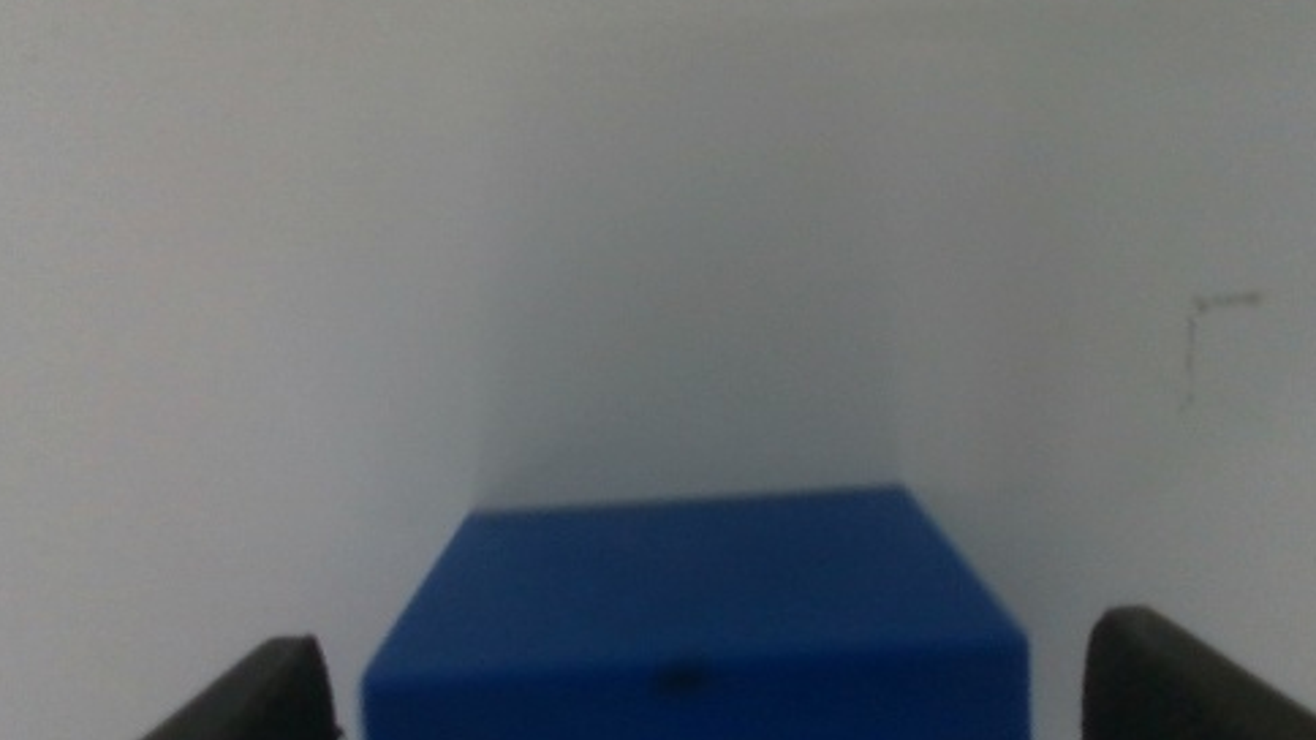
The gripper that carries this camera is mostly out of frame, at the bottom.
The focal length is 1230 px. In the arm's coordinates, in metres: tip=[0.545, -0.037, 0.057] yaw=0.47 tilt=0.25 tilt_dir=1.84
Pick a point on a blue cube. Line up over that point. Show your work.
Blue cube: at (694, 705)
Spot straight below the gripper: (719, 726)
Error right in the picture ≈ -0.002 m
Error up in the picture ≈ 0.007 m
Picture right, in the arm's axes = (cos(yaw), sin(yaw)) = (cos(0.47), sin(0.47)) = (0.892, 0.453)
Picture up, in the arm's axes = (-sin(yaw), cos(yaw)) = (-0.453, 0.892)
Move = error right × picture right + error up × picture up = -0.002 × (0.892, 0.453) + 0.007 × (-0.453, 0.892) = (-0.005, 0.005) m
New position = tip + move = (0.545, -0.037) + (-0.005, 0.005) = (0.540, -0.032) m
Length of the move = √((-0.005)² + 0.005²) = 0.007 m
Lined up already (within 0.02 m)? 0.007 < 0.02, so yes
